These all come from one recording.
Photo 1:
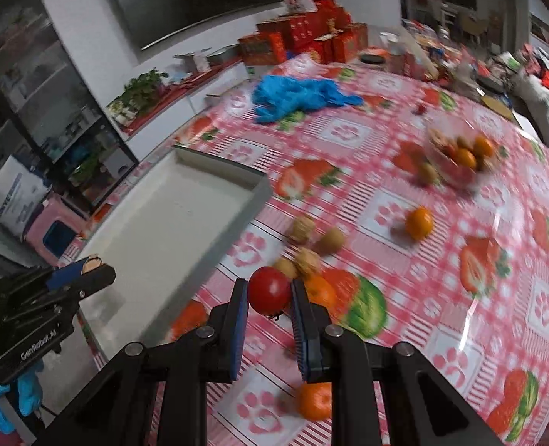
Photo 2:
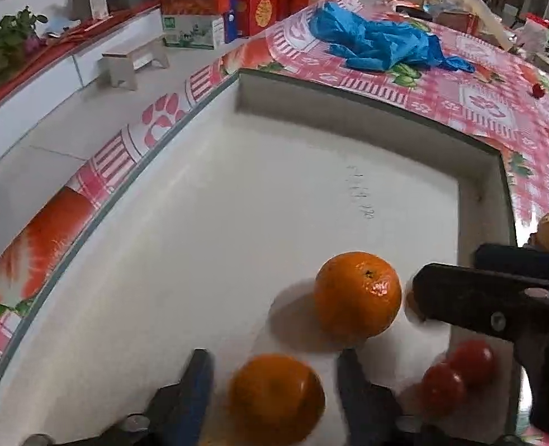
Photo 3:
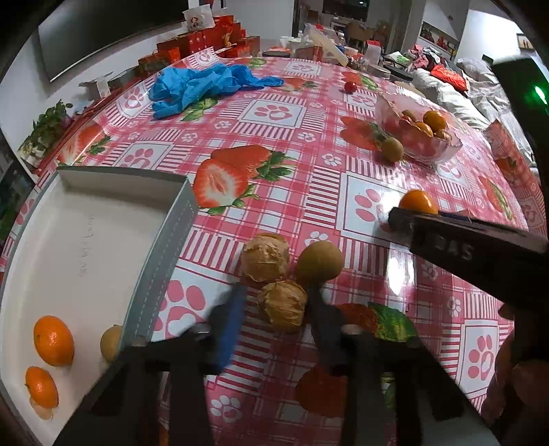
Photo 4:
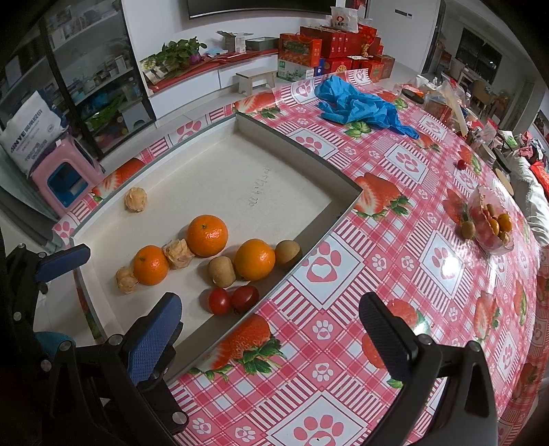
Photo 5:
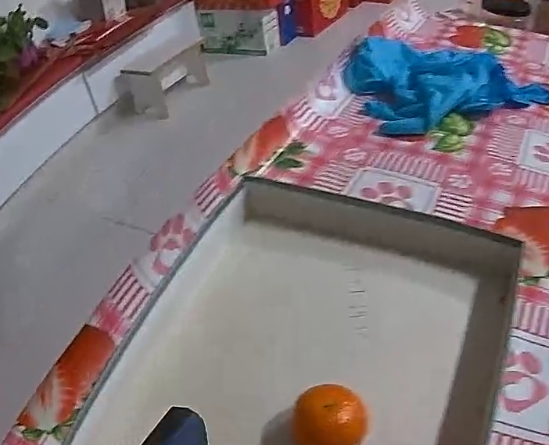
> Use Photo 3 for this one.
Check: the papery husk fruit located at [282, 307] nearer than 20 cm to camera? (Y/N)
Y
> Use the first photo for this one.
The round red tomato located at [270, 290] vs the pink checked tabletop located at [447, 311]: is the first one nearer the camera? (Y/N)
Y
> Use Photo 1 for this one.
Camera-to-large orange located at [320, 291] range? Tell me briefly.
18.9 cm.
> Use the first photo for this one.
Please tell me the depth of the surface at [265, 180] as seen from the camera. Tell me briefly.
Around 26.9 cm.
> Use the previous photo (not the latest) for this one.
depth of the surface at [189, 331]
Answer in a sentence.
It's about 16.9 cm away.
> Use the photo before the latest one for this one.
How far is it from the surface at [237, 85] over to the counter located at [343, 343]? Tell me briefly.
Around 180.7 cm.
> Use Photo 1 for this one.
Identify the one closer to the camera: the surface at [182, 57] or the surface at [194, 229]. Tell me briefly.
Looks like the surface at [194, 229].
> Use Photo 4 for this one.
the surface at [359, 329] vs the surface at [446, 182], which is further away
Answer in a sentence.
It's the surface at [446, 182].
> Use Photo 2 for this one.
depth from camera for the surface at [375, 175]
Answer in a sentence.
The camera is 22.5 cm from the surface at [375, 175].
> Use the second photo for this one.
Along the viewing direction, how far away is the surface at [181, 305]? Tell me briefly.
Roughly 16.0 cm from the viewpoint.
